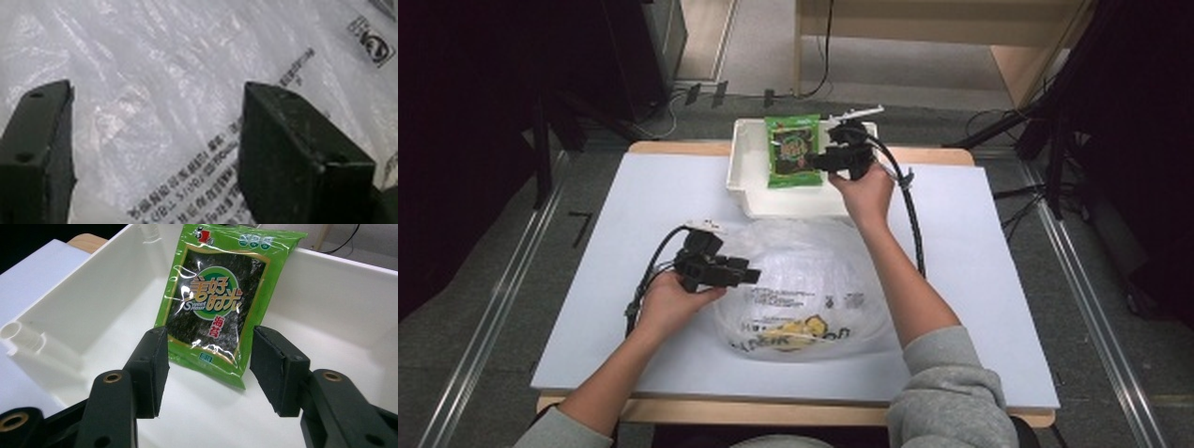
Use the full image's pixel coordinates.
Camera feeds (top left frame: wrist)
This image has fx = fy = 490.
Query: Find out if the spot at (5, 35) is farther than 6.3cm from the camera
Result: Yes
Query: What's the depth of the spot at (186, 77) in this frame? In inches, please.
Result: 6.5in
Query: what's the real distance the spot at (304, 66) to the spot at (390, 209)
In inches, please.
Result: 5.0in
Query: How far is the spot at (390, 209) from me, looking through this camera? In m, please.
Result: 0.074m
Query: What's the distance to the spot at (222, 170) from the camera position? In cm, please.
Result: 15.8cm
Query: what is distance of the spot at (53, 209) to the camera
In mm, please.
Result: 75mm
